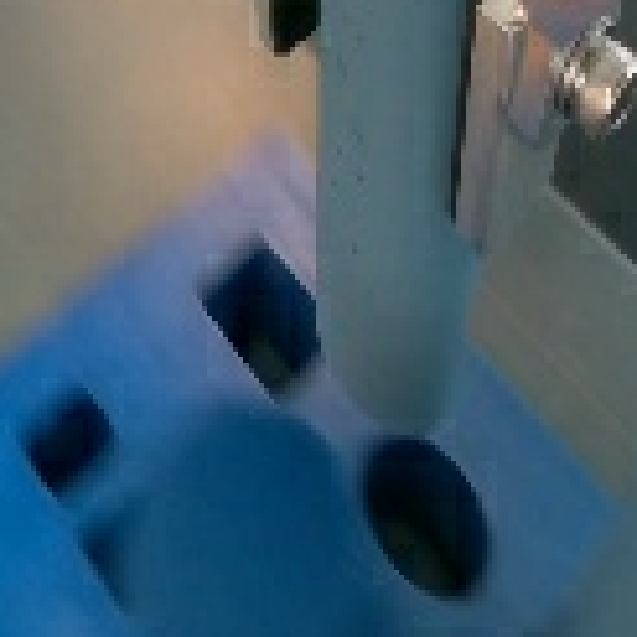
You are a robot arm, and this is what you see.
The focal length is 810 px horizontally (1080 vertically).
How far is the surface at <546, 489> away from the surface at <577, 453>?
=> Around 6.6 centimeters
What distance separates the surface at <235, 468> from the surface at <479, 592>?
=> Around 12.3 centimeters
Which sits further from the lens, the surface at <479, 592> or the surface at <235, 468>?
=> The surface at <479, 592>
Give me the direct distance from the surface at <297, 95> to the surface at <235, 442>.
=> Around 25.6 centimeters
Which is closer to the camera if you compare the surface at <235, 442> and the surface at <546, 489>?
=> The surface at <235, 442>
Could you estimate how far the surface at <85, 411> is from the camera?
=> Around 26.4 centimeters
